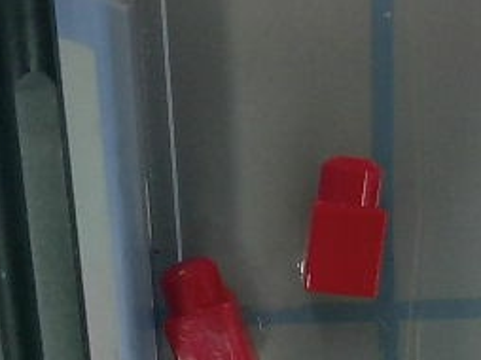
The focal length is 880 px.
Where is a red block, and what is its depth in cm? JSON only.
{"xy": [345, 247], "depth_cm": 36.0}
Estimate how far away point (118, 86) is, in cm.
36.5
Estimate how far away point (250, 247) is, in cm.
39.9
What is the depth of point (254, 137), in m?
0.39
